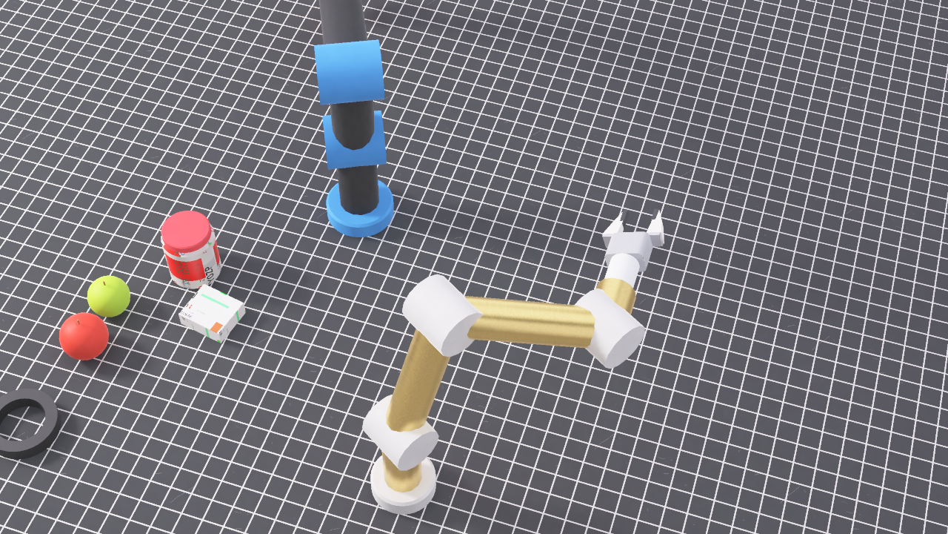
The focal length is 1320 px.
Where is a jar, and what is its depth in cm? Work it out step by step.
Location: (190, 249)
Endpoints: (181, 211), (200, 287)
Span in the image = √((200 - 181)² + (287 - 211)²) = 78 px
Real span ≈ 13.1 cm
Depth = focal length · real span / span in the image = 1320 · 13.1 / 78 = 221.7 cm
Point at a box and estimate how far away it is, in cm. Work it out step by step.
Location: (212, 313)
Endpoints: (189, 301), (234, 324)
Span in the image = √((234 - 189)² + (324 - 301)²) = 51 px
Real span ≈ 8.7 cm
Depth = focal length · real span / span in the image = 1320 · 8.7 / 51 = 225.2 cm
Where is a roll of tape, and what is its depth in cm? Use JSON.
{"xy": [44, 432], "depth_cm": 203.0}
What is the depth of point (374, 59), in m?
1.949
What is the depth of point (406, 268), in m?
2.259
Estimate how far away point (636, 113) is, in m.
2.485
